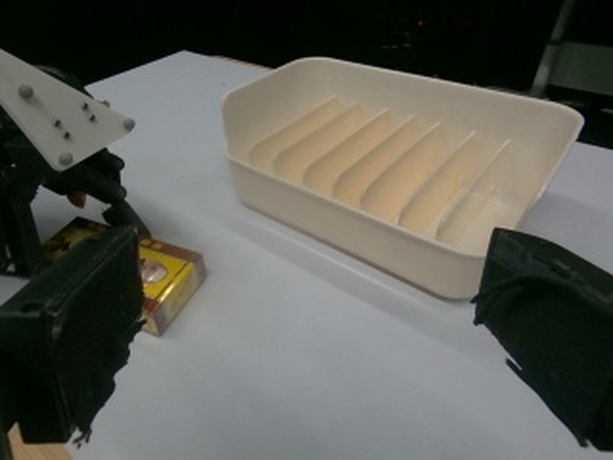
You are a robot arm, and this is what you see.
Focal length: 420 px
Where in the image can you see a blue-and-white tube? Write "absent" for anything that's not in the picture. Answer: absent
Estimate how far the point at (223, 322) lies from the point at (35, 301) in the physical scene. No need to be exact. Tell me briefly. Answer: I get 22 centimeters.
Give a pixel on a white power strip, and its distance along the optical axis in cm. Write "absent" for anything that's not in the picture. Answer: absent
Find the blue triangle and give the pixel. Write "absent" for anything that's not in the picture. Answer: absent
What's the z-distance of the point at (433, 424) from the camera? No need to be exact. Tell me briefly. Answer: Depth: 22 centimeters.
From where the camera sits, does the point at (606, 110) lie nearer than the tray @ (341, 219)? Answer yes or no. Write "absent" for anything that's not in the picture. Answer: no
